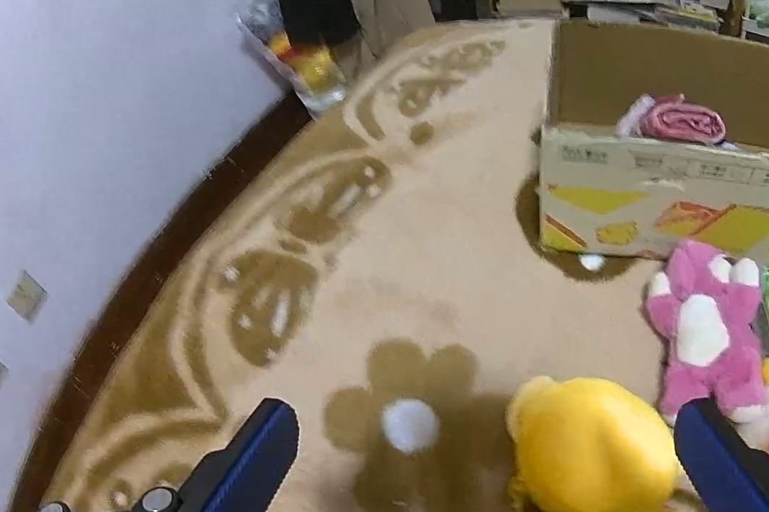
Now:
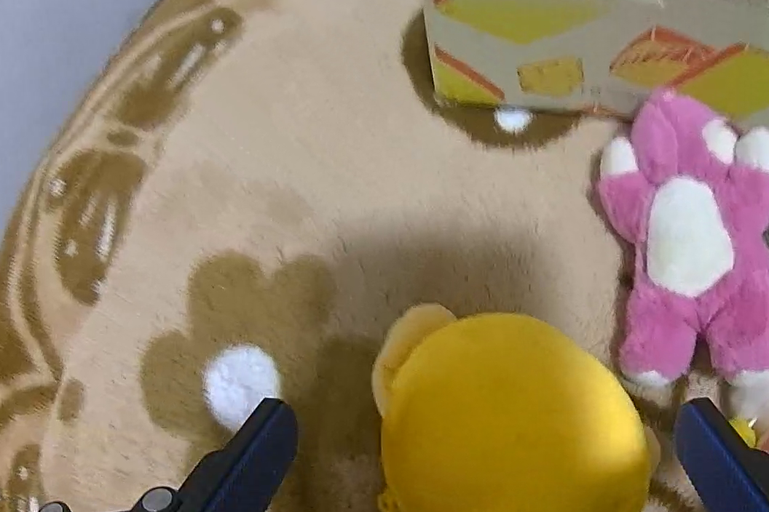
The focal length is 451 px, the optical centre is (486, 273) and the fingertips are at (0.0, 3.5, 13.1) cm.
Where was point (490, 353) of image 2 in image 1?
[584, 396]
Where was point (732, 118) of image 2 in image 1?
[730, 253]
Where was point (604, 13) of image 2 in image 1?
[648, 194]
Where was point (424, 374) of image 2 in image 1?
[542, 414]
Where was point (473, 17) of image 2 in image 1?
[571, 198]
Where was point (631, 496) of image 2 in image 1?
[667, 484]
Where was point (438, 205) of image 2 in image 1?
[544, 315]
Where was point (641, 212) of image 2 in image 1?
[673, 318]
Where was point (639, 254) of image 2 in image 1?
[672, 344]
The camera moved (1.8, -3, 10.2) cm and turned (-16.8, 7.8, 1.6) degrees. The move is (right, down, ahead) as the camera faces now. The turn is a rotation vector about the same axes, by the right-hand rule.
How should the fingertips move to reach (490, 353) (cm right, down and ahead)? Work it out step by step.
In image 1: (584, 396)
Lens distortion: small
Without the rotation = (584, 396) rotated by (16.8, -7.8, -1.6) degrees = (520, 258)
Shift in y = 258 − 353 = -95 px
Pixels from centre = 258 − 273 = -15 px
Depth = (focal length × move down − pixels from centre × move ahead) / shift = (451 × (-3) − (-15) × 10.2) / (-95) = (-1353 − (-153)) / (-95) = -1200 / (-95) = 12.6 cm
Right of the camera = (x − centre x) × depth / focal length = (490 − 486) × 12.6 / 451 = 0.1 cm
Down from the camera = (y − centre y) × depth / focal length = (353 − 273) × 12.6 / 451 = 2.2 cm
Offset = (right, down, depth) − fingertips = (0.1, 2.2, 12.6) − (0.0, 3.5, 13.1) = (0.1, -1.3, -0.5) cm
Between the fingers? maybe
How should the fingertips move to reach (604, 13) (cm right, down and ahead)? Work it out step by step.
In image 1: (648, 194)
Lens distortion: too large to triangulate
Estimated depth ≈ 13.5 cm
Right of the camera ≈ 4.1 cm
Down from the camera ≈ -9.1 cm
Offset = (right, down, depth) − fingertips = (4.1, -9.1, 13.5) − (0.0, 3.5, 13.1) = (4.1, -12.6, 0.4) cm
Between the fingers? no
